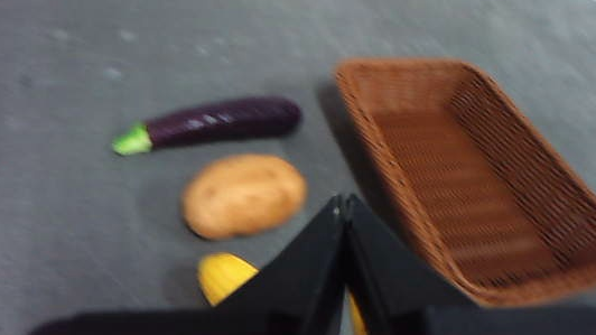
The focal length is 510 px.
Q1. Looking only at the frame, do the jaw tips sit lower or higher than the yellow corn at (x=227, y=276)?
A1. higher

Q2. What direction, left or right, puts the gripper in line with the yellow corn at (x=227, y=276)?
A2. left

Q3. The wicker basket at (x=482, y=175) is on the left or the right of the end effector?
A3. right

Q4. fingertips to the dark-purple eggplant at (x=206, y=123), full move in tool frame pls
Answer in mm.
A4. 123 mm to the left, 100 mm down, 307 mm forward

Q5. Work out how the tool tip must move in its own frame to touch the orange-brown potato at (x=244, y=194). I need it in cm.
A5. 7.4 cm to the left, 11.9 cm down, 21.5 cm forward

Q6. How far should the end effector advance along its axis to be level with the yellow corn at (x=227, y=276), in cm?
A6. 16.4 cm

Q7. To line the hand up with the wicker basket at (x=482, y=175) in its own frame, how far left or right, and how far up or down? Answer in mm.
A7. 145 mm to the right, 182 mm down

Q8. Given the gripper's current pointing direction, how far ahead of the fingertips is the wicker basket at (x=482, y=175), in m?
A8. 0.363 m

